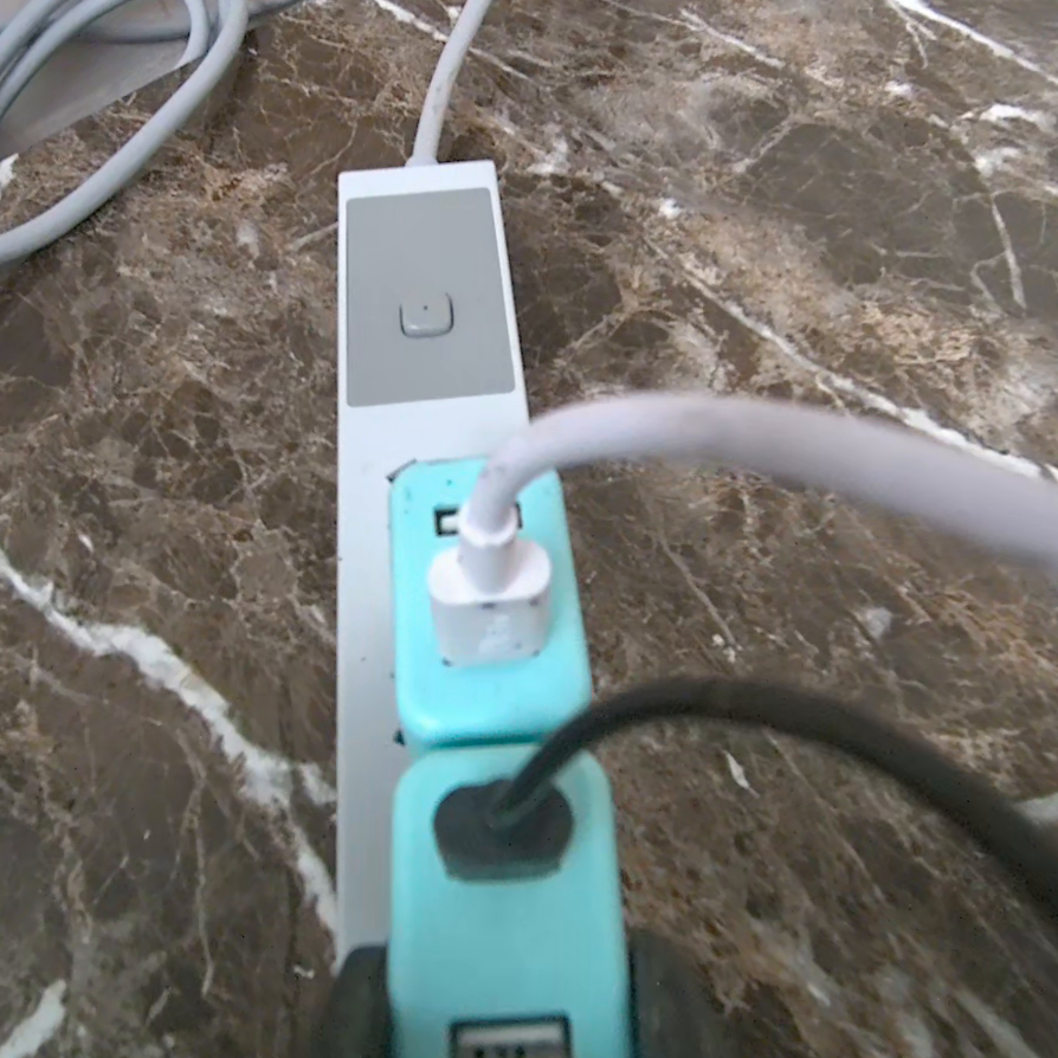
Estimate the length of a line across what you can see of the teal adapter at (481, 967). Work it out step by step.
Actual size ≈ 2.5 cm
Opposite edges: (387, 970), (627, 963)
Size in the image = √((627 − 387)² + (970 − 963)²) = 240 px
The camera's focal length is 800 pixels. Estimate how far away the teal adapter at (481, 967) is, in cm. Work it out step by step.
Depth = focal length × actual size / size in the image = 800 × 2.5 / 240 = 8.3 cm
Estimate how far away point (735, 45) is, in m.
0.296
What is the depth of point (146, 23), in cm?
32.5
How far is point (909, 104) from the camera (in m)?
0.279
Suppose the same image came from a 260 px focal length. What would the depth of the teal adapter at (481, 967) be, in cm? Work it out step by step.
Depth = focal length × actual size / size in the image = 260 × 2.5 / 240 = 2.7 cm
